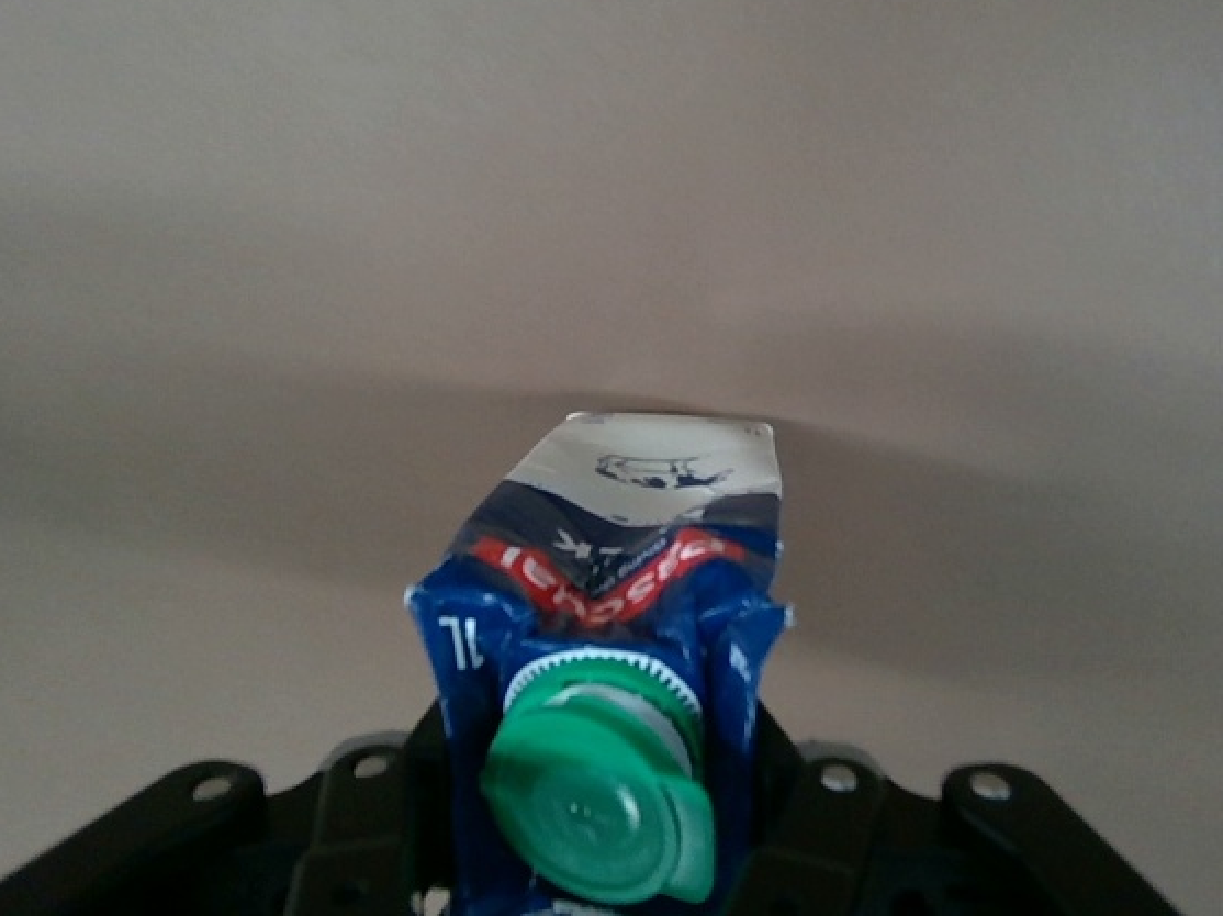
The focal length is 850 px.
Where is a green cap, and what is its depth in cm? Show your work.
Pixel: (589, 778)
Opposite edges: (481, 779), (698, 772)
Size in pixels = sqrt((698 - 481)^2 + (779 - 772)^2) = 217 px
Real size ≈ 3.1 cm
Depth = focal length * real size / size in pixels = 850 * 3.1 / 217 = 12.1 cm
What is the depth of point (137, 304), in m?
0.337
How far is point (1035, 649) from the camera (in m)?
0.356
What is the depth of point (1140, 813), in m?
0.374
